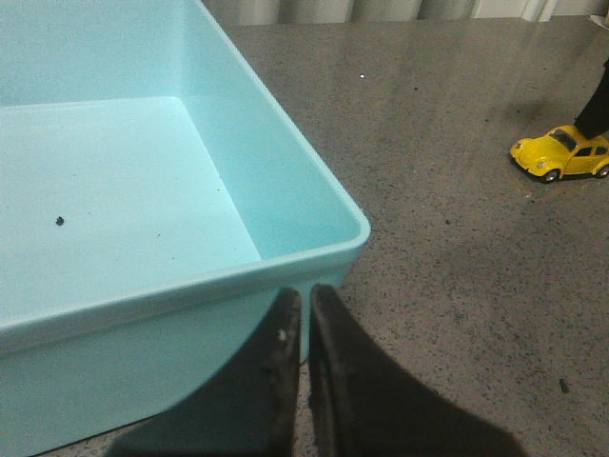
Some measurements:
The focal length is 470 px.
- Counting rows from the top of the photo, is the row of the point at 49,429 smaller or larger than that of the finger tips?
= larger
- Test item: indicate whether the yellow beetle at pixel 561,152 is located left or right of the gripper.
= right
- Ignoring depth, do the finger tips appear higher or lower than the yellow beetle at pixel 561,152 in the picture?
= lower
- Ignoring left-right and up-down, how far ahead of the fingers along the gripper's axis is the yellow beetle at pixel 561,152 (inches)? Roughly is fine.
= 12
